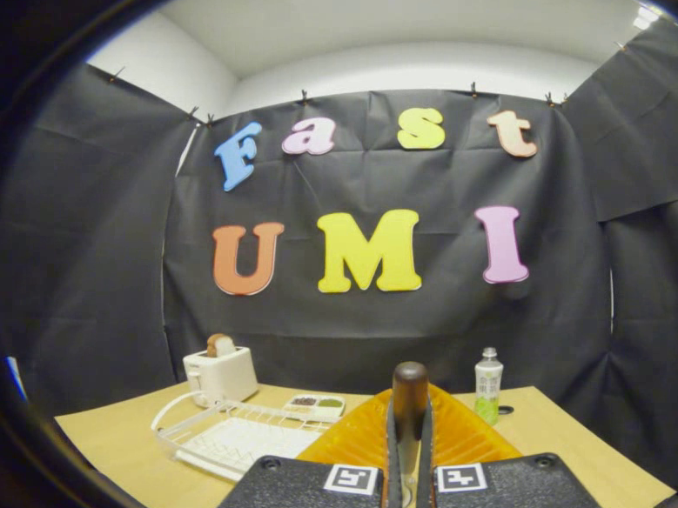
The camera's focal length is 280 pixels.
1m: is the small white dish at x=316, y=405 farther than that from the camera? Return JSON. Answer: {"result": false}
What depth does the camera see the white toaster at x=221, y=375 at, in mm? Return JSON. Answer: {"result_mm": 615}
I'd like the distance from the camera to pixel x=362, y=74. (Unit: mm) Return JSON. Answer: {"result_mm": 1186}
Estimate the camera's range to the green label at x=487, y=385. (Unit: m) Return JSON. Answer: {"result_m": 0.464}
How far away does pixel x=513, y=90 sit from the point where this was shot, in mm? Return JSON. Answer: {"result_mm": 958}
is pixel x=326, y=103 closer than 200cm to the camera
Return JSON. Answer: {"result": true}
